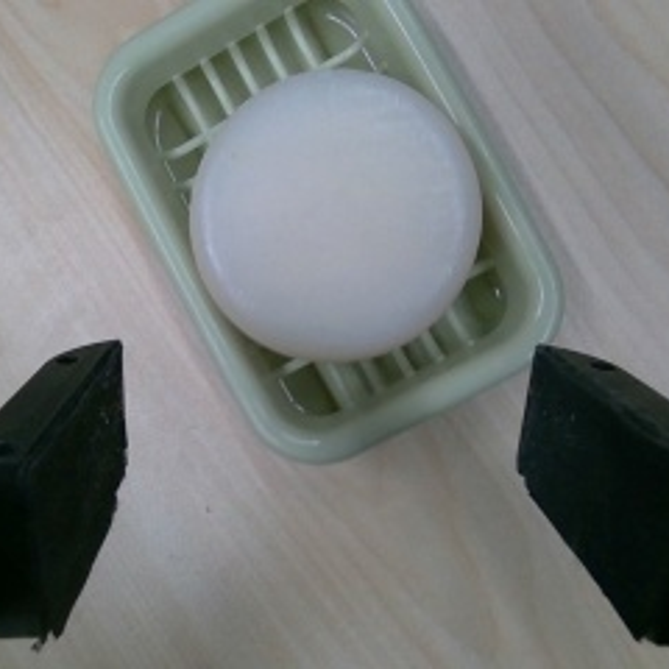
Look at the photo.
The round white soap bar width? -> around 0.063 meters
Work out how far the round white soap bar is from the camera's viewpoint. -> around 0.129 meters
